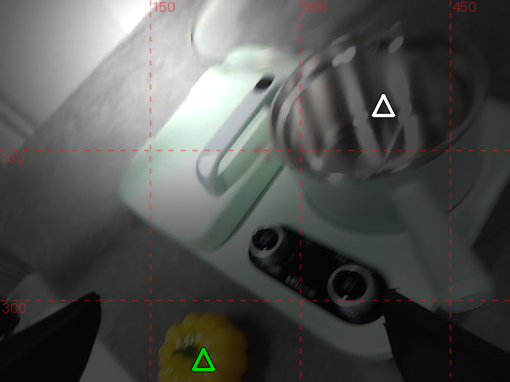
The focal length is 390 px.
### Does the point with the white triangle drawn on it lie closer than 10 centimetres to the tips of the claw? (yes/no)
No

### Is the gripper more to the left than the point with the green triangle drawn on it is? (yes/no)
No

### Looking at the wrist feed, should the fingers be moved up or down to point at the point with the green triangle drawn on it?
Down

